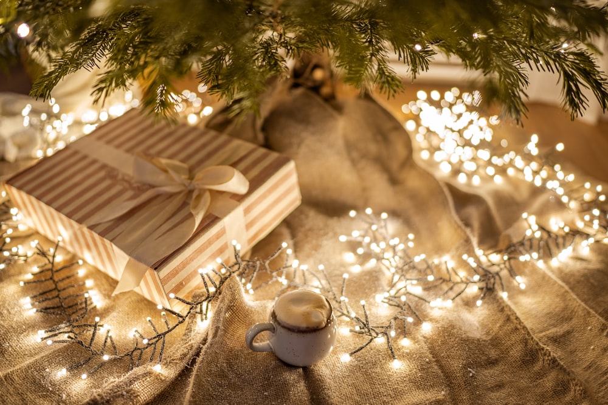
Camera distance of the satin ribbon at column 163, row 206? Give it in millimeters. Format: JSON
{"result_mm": 1008}
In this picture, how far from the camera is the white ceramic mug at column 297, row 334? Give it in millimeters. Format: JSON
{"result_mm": 881}
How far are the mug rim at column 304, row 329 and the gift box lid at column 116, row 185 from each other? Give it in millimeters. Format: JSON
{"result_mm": 353}
